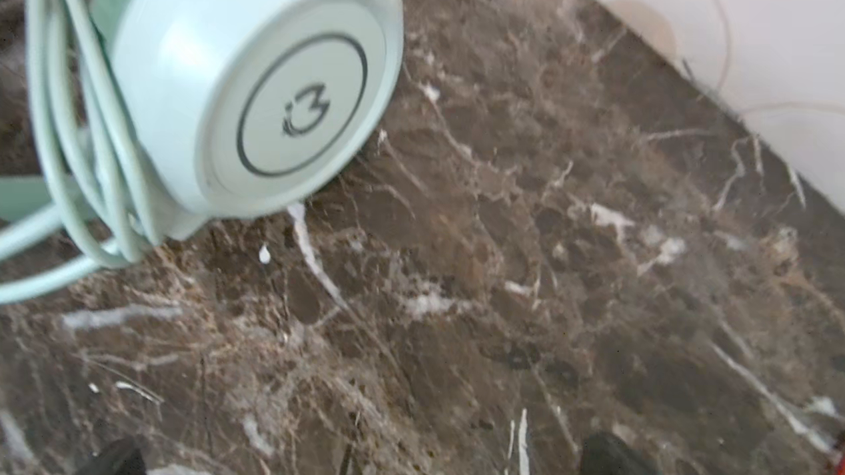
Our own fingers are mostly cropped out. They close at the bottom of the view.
Question: my fingertips and the mint-green headphones near [266, 73], less than 8 inches apart? Reply YES or NO.
Answer: YES

